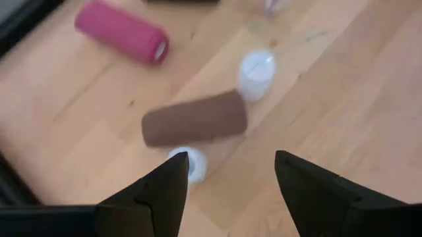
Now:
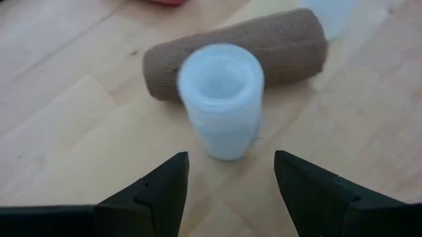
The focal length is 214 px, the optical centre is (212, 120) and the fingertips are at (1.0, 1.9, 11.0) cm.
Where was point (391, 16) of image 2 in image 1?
[299, 81]
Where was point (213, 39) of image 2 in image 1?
[183, 109]
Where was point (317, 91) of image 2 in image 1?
[247, 137]
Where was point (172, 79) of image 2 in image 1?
[160, 136]
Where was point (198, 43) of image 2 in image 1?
[173, 112]
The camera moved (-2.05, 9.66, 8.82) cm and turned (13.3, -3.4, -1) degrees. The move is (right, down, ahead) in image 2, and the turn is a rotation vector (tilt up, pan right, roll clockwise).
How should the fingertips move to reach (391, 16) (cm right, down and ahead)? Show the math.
In image 1: (299, 81)
Lens distortion: small
Corrected for the turn = (299, 81) rotated by (-13.3, 3.4, 1) degrees = (313, 132)
Shift in y = 132 - 16 = 116 px
Pixels from centre = 132 - 120 = 12 px
Depth = (focal length · move down - pixels from centre · move ahead) / shift = (214 · 9.66 - 12 · 8.82) / 116 = (2067.24 - 105.84) / 116 = 1961.4 / 116 = 16.9 cm
Right of the camera ≈ 14.3 cm
Down from the camera ≈ -8.3 cm
From the fingertips = (right, down, depth) - fingertips = (14.3, -8.3, 16.9) - (1.0, 1.9, 11.0) = (13.3, -10.2, 5.9) cm
Would closing now pinch that exact spot? no
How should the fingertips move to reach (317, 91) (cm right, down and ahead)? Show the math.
In image 1: (247, 137)
Lens distortion: small
Corrected for the turn = (247, 137) rotated by (-13.3, 3.4, 1) degrees = (261, 190)
Shift in y = 190 - 91 = 99 px
Pixels from centre = 190 - 120 = 70 px
Depth = (focal length · move down - pixels from centre · move ahead) / shift = (214 · 9.66 - 70 · 8.82) / 99 = (2067.24 - 617.4) / 99 = 1449.84 / 99 = 14.6 cm
Right of the camera = (x - centre x) · depth / focal length = (317 - 212) · 14.6 / 214 = 7.2 cm
Down from the camera = (y - centre y) · depth / focal length = (91 - 120) · 14.6 / 214 = -2.0 cm
From the fingertips = (right, down, depth) - fingertips = (7.2, -2.0, 14.6) - (1.0, 1.9, 11.0) = (6.2, -3.9, 3.6) cm
Would closing now pinch that exact spot? no
